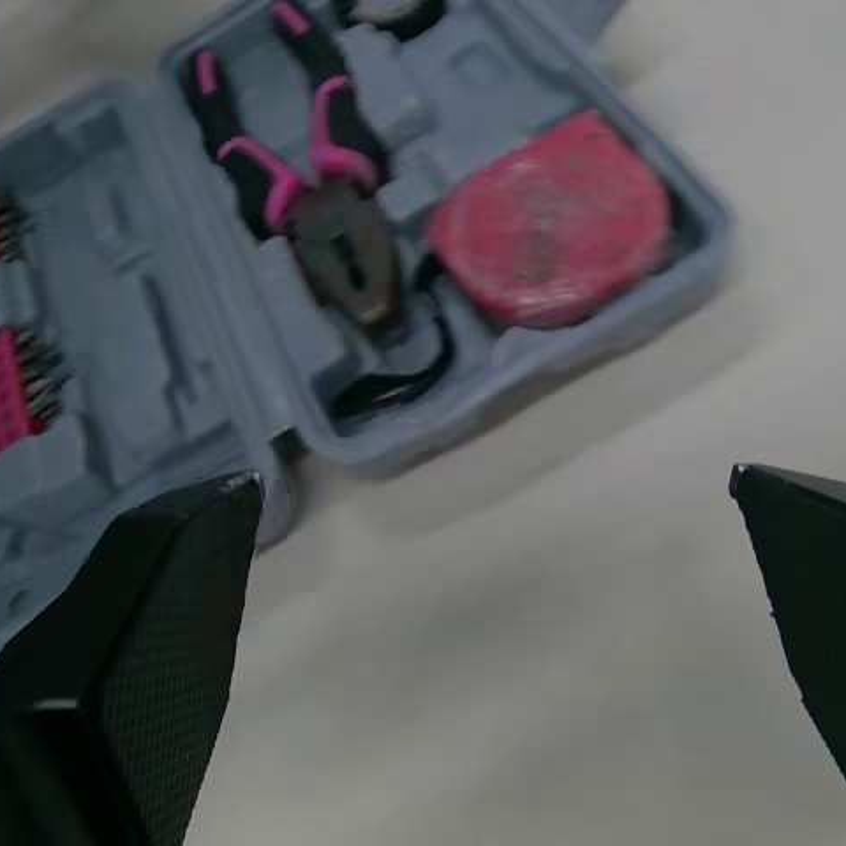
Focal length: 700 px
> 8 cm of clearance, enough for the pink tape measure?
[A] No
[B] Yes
B
